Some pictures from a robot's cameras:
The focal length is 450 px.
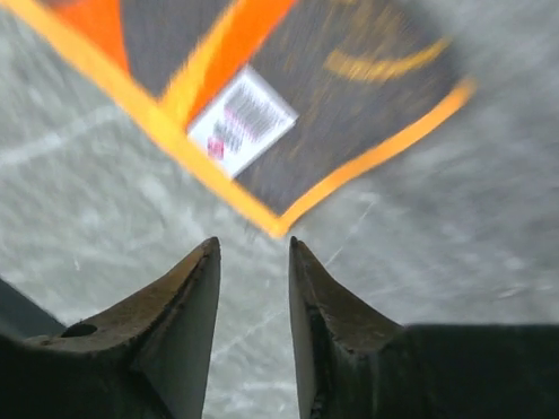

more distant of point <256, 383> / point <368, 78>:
Point <256, 383>.
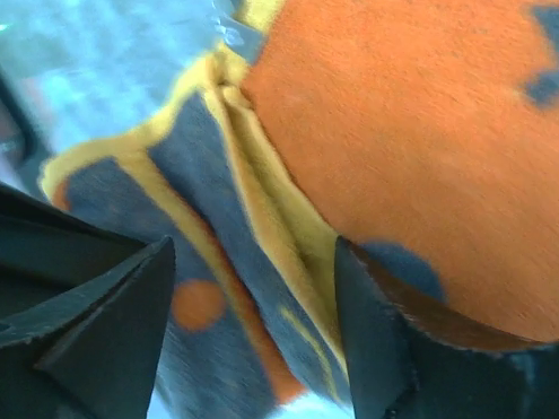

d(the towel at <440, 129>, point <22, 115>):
34 cm.
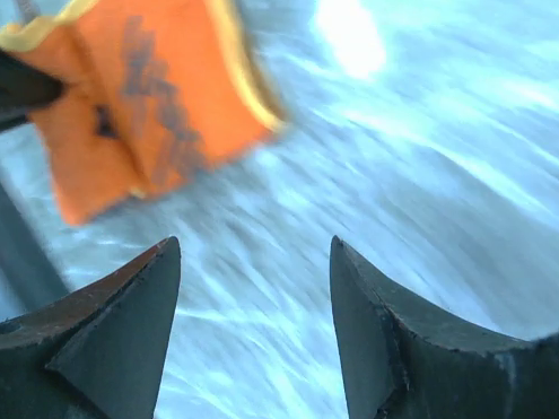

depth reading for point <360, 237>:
22 cm.
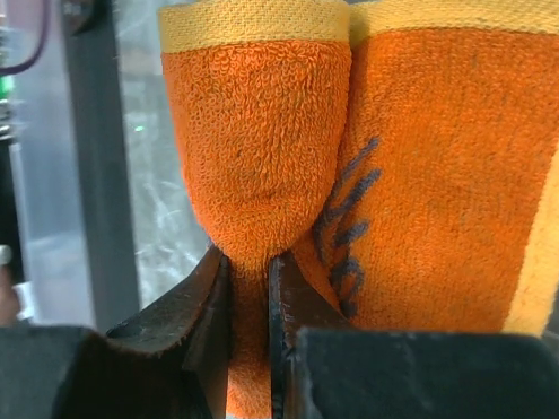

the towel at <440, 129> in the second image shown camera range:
11 cm.
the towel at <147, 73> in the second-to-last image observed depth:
24 cm.
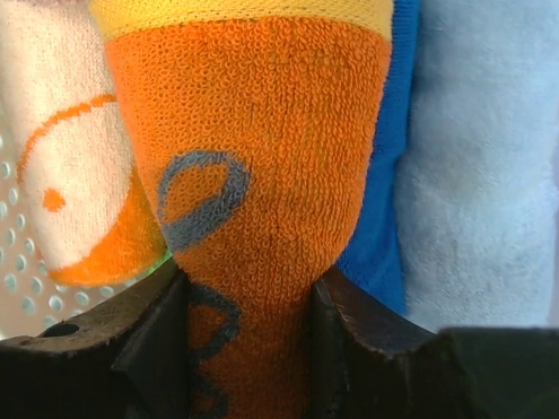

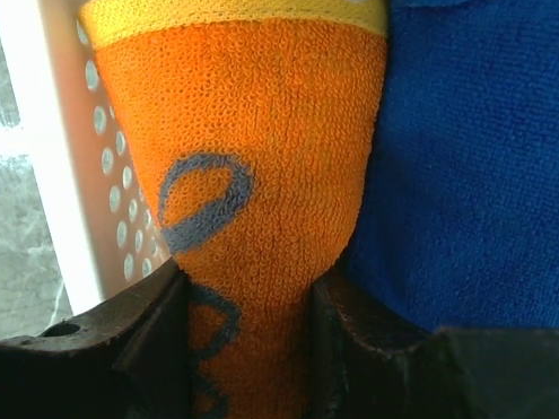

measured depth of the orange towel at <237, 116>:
9 cm.
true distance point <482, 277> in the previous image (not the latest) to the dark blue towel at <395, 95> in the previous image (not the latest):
7 cm.
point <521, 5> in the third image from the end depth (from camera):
9 cm.
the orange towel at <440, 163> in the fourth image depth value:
10 cm.
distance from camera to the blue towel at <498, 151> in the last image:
9 cm.
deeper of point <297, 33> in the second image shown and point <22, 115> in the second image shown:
Point <22, 115> in the second image shown.
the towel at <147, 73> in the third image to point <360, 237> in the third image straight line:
14 cm.
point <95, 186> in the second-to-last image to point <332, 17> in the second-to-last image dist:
12 cm.
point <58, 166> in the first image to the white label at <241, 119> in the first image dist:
12 cm.
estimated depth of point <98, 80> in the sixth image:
11 cm.
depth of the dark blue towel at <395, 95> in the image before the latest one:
15 cm.
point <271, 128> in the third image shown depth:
21 cm.
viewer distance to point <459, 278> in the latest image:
10 cm.
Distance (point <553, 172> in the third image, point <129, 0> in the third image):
21 cm.
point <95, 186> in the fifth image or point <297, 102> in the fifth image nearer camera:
Point <297, 102> in the fifth image.
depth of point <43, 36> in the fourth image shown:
47 cm.
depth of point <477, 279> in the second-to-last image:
16 cm.
